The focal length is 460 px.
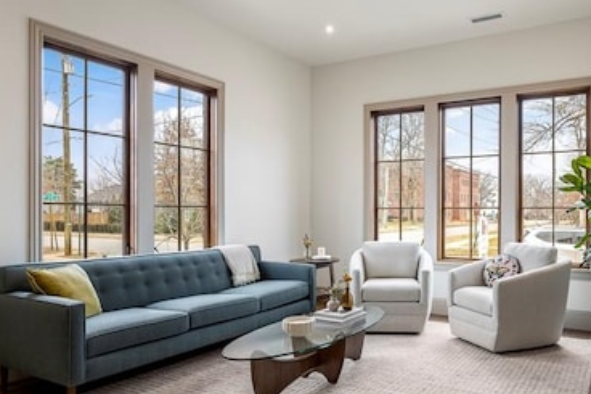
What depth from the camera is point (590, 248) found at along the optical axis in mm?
3508

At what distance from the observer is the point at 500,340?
10.8 feet

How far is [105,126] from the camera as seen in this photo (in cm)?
418

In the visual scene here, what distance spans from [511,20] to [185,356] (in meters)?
4.24

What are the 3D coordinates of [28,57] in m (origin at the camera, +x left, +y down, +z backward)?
(1.78, -0.95, -3.61)

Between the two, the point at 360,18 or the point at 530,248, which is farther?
the point at 360,18

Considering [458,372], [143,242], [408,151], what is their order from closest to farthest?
[458,372], [143,242], [408,151]

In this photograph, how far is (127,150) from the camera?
4.32 metres

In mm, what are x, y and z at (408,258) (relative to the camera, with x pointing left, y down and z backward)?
(-1176, 626, -4555)

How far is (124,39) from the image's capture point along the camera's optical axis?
418 centimetres

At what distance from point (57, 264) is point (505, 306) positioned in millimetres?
3189

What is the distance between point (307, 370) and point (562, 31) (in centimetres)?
400

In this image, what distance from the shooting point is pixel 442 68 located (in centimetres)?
503

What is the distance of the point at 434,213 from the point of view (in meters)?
5.03

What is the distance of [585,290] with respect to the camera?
3.98 meters

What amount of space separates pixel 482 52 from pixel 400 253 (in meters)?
2.35

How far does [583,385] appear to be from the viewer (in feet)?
8.70

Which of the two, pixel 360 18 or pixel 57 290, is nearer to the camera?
pixel 57 290

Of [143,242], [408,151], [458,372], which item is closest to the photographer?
[458,372]

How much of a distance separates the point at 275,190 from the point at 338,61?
1.83 meters

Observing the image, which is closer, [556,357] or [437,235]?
[556,357]

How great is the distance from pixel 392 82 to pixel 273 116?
4.80 ft

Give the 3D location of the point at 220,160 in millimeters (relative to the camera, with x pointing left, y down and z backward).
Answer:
(709, -369, -4941)
